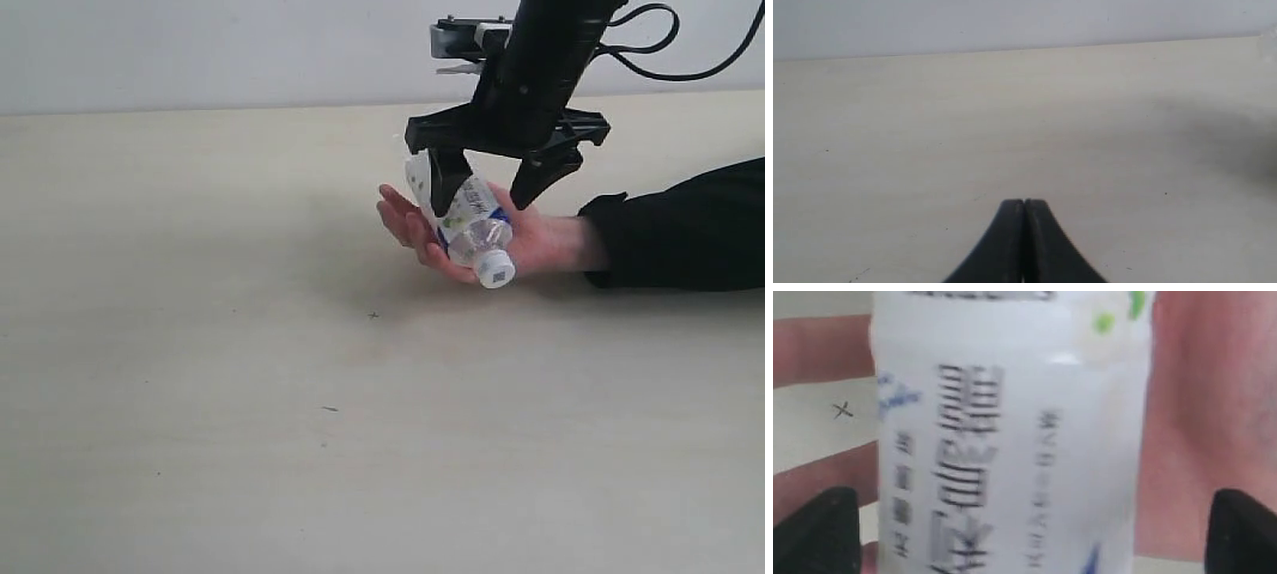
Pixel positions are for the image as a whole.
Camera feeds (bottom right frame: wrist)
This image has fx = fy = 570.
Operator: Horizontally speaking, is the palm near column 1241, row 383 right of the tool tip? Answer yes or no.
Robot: yes
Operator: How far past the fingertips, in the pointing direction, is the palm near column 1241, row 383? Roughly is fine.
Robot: 2 centimeters
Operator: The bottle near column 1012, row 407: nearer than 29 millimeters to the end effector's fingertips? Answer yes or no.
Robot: no
